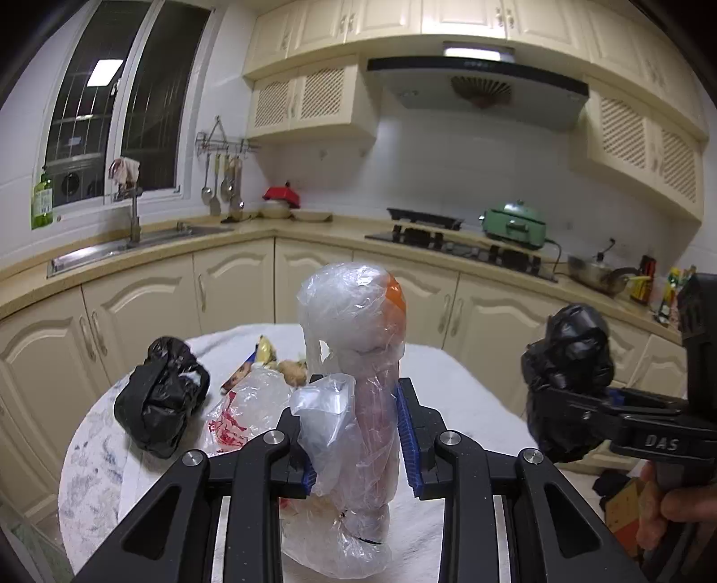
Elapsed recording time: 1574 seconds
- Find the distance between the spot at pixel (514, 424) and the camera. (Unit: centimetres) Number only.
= 33
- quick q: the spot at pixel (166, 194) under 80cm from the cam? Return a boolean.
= false
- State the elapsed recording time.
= The elapsed recording time is 1574 seconds.
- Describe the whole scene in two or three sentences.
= A gripper with black jaws is at a cloth-covered table in a kitchen, with a clear plastic bag bundle between its jaws. Black and clear plastic bags lie on the table, and another gripper at the right holds a black plastic bundle. Behind them are cream cabinets, a counter with a sink and a stove, a range hood, and a dark window.
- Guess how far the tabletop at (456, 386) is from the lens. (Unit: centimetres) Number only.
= 40
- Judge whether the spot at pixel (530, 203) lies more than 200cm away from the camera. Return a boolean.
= false
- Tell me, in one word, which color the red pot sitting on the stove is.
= Green
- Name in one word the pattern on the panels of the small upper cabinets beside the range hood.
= Lattice
